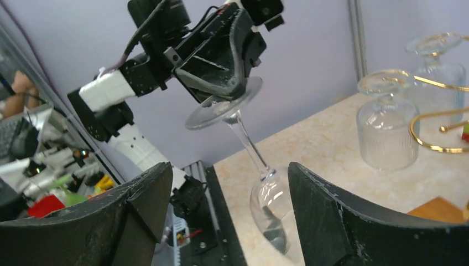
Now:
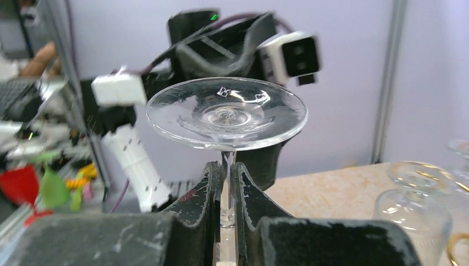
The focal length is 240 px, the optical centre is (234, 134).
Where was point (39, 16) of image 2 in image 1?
[1, 52]
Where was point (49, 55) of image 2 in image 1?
[23, 88]
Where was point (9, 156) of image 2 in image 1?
[26, 194]
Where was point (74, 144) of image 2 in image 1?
[81, 165]
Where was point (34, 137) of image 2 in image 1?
[42, 171]
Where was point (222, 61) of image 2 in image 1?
moved
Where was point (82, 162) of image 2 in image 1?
[95, 176]
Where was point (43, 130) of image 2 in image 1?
[48, 161]
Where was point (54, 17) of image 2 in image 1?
[15, 48]
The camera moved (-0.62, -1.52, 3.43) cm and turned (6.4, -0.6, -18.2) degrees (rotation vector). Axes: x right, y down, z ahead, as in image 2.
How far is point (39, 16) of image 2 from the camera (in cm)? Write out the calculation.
Same point in image 1: (1, 52)
Lens distortion: small
Corrected for the turn = (1, 52) rotated by (-6.4, 0.6, 18.2) degrees = (47, 18)
Shift in x = 47 - 39 = 8 px, too small to triangulate
Estimated depth ≈ 62.8 cm
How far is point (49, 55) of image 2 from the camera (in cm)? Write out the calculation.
Same point in image 1: (23, 88)
Lens distortion: small
Corrected for the turn = (23, 88) rotated by (-6.4, 0.6, 18.2) degrees = (53, 55)
Shift in x = 53 - 49 = 4 px, too small to triangulate
Estimated depth ≈ 67.0 cm
